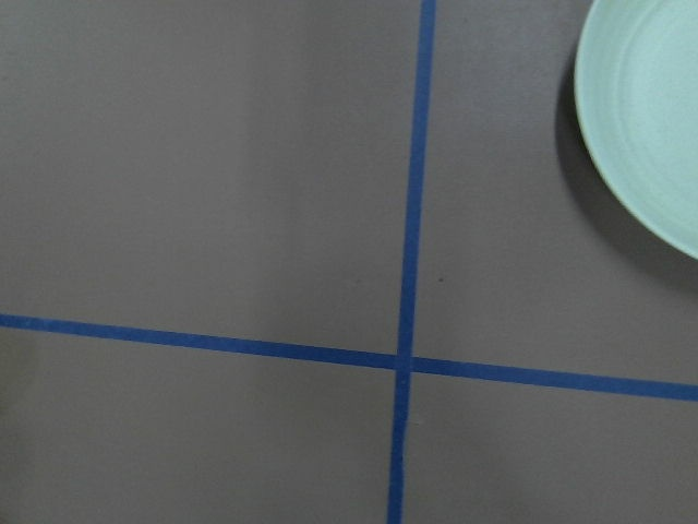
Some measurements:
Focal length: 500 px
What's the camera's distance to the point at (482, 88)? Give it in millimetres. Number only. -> 332
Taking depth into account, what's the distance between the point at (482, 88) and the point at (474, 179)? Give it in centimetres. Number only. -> 6.0
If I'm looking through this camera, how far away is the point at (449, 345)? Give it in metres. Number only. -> 0.332
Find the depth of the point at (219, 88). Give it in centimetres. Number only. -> 36.3
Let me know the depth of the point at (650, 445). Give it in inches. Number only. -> 12.2
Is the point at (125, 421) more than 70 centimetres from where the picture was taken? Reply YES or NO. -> NO
